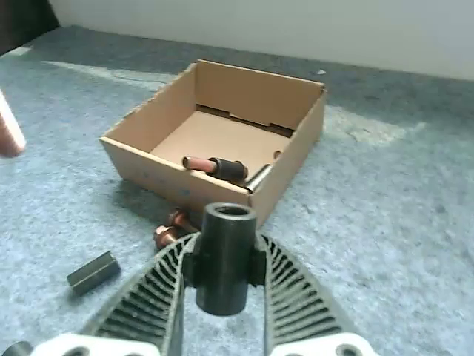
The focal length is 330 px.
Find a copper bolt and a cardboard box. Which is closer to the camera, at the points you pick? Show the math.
Copper bolt: pixel (165, 233), depth ≈ 25.8 cm
Cardboard box: pixel (224, 111), depth ≈ 38.4 cm
Comparison: 25.8 < 38.4
Answer: copper bolt
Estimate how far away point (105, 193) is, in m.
0.32
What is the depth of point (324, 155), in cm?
32.4
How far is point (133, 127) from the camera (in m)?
0.32
